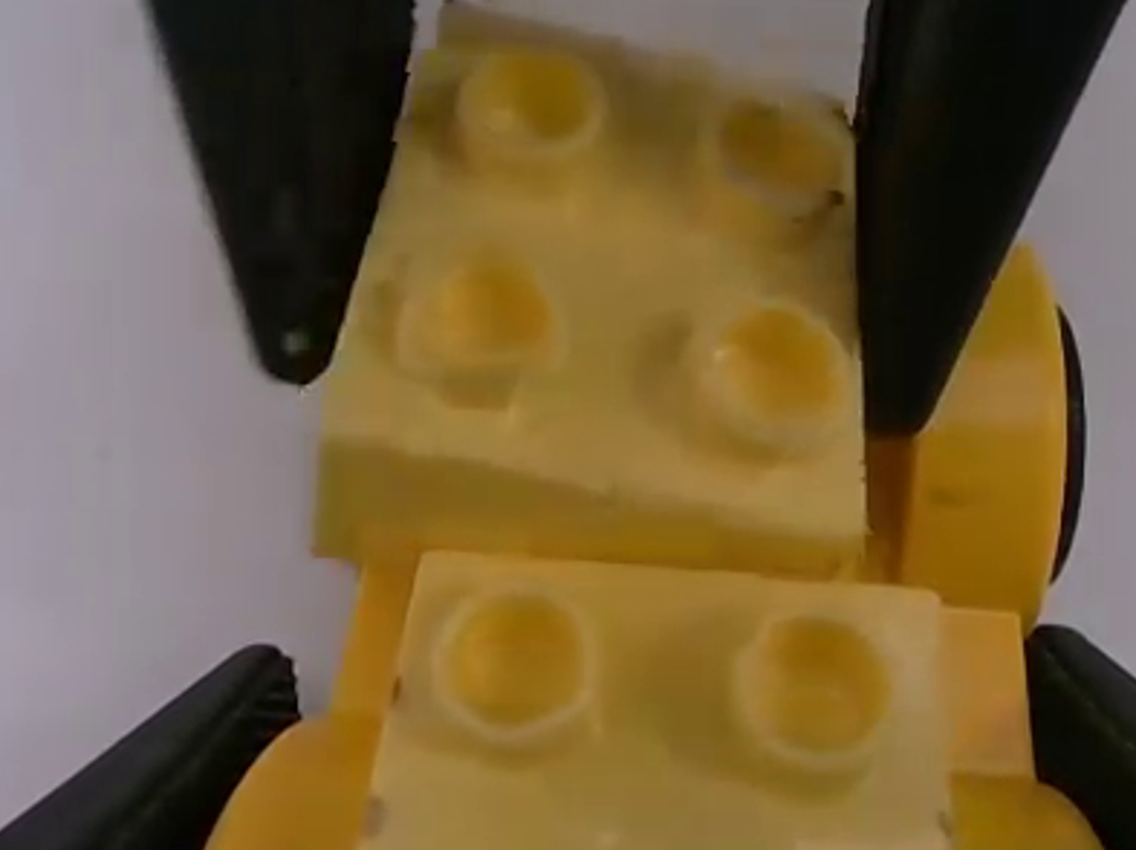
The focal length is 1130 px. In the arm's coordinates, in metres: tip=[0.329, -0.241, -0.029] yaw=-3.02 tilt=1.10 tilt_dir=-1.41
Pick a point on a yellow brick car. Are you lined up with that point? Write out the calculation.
Yellow brick car: at (666, 730)
Spot straight below the gripper: (652, 701)
Gap right in the image ≈ 0.004 m
Gap up in the image ≈ -0.012 m
Image right, in the arm's axes = (cos(yaw), sin(yaw)) = (cos(-3.02), sin(-3.02)) = (-0.993, -0.121)
Image up, in the arm's axes = (-sin(yaw), cos(yaw)) = (0.121, -0.993)
Move = gap right · image right + gap up · image up = 0.004 · (-0.993, -0.121) + (-0.012) · (0.121, -0.993) = (-0.005, 0.011) m
Goal = tip + move = (0.329, -0.241) + (-0.005, 0.011) = (0.324, -0.230) m
Length of the move = √((-0.005)² + 0.011²) = 0.012 m
Lined up (within 0.02 m)? 0.012 < 0.02, so yes
